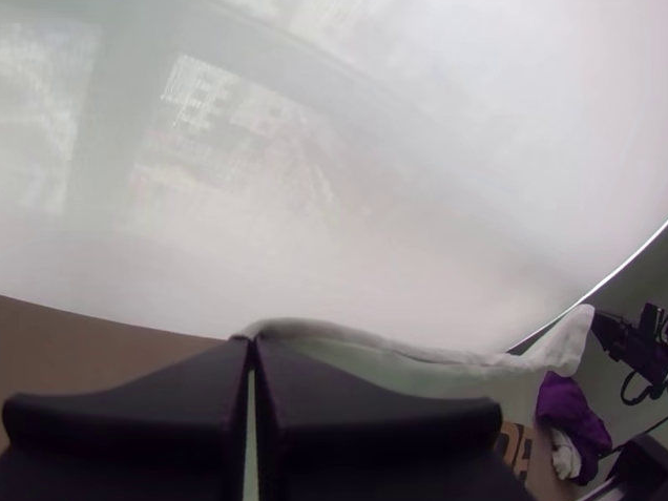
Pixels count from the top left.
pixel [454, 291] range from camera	66.4 cm
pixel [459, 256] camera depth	59.7 cm
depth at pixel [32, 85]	20.7 cm
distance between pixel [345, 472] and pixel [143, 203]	37.6 cm
